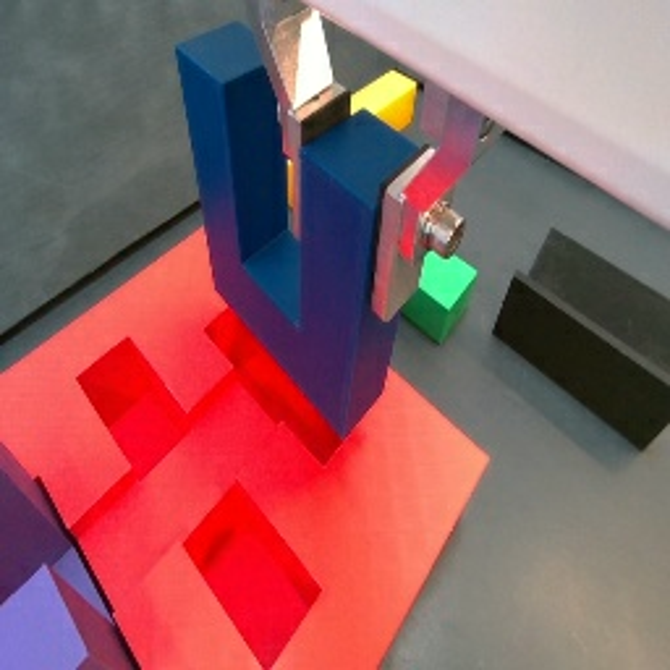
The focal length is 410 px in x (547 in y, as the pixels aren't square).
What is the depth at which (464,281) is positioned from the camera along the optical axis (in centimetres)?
32.1

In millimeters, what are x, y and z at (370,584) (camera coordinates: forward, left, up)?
(185, -20, -84)

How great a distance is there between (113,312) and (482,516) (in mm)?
254

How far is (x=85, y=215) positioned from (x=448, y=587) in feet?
1.149

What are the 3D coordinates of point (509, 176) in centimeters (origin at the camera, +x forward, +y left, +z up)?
(45.2, -20.2, 13.4)

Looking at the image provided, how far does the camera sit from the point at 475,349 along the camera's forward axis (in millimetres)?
327

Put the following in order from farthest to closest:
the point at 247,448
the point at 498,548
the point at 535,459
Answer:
the point at 535,459 > the point at 498,548 > the point at 247,448

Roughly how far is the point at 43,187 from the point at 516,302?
0.379 meters

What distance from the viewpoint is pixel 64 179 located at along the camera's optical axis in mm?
336

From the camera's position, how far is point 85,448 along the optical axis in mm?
214

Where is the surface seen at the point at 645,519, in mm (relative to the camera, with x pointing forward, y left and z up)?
(260, -203, -87)

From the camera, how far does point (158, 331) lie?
0.256m

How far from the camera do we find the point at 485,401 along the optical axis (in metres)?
0.302

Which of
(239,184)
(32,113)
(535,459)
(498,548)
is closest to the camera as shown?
(239,184)

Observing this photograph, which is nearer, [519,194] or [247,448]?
[247,448]

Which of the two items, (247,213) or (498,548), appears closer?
(247,213)

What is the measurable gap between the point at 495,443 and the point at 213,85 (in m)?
0.243

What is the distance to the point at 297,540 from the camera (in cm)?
19.4

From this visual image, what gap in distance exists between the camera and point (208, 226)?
0.203 meters

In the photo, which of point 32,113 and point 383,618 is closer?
point 383,618

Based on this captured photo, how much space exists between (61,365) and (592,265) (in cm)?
39.0

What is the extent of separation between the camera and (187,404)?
0.230 metres

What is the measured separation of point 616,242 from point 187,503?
16.81 inches
